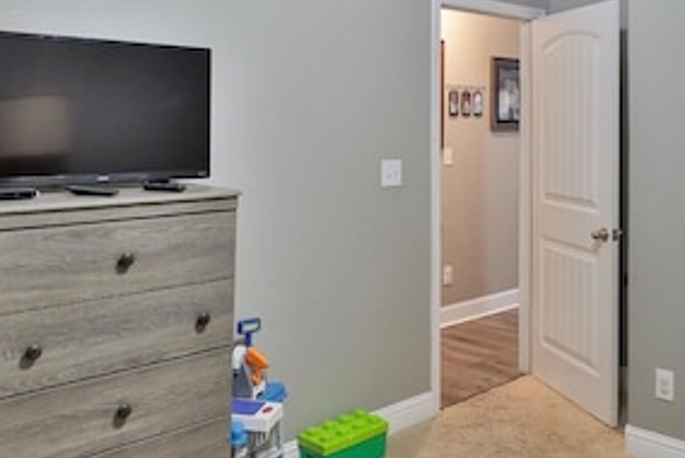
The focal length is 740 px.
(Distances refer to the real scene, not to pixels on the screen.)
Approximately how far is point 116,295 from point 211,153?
803mm

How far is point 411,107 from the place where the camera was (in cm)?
349

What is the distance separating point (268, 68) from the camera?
298 centimetres

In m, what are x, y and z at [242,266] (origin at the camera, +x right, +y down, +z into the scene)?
(-0.37, 0.13, 2.99)

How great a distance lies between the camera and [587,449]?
335 centimetres

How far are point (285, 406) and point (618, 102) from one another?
2020 millimetres

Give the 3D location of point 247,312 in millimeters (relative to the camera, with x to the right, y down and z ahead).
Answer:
(-356, 309, 3040)

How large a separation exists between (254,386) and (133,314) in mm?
802

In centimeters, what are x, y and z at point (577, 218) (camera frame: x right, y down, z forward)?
(120, -6, 370)

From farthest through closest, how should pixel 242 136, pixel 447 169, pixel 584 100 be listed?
pixel 447 169, pixel 584 100, pixel 242 136

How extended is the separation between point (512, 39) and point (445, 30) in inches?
25.9

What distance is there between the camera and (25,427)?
209 cm

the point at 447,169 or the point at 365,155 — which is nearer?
the point at 365,155

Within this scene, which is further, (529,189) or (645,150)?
(529,189)

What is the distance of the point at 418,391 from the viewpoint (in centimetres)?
370

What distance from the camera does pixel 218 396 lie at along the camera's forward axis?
246cm

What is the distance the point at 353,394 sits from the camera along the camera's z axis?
11.3 feet

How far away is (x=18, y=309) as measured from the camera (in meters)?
2.02

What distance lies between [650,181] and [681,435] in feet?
3.46

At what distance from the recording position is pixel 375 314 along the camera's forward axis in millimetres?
3481

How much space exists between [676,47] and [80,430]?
2.55 m

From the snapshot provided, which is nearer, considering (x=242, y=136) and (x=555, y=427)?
(x=242, y=136)

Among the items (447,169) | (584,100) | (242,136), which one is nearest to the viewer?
(242,136)
